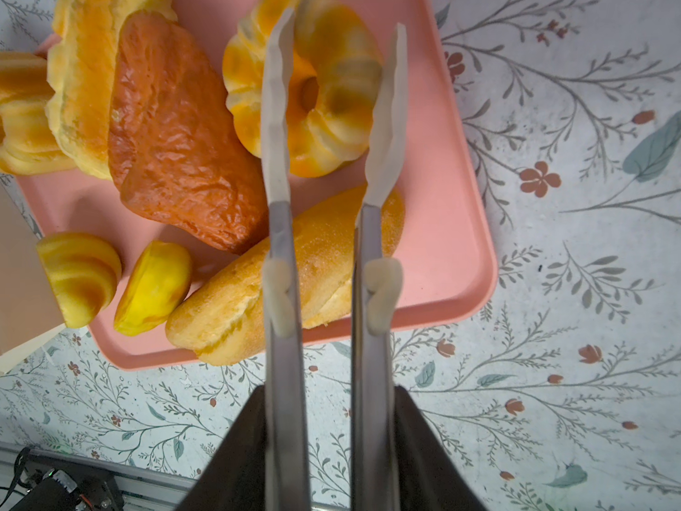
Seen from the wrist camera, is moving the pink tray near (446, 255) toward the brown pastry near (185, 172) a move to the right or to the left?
left
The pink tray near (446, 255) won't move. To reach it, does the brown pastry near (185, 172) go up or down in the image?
down
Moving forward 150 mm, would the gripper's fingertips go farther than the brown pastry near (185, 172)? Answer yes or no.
yes
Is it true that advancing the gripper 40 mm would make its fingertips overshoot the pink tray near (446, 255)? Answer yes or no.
no
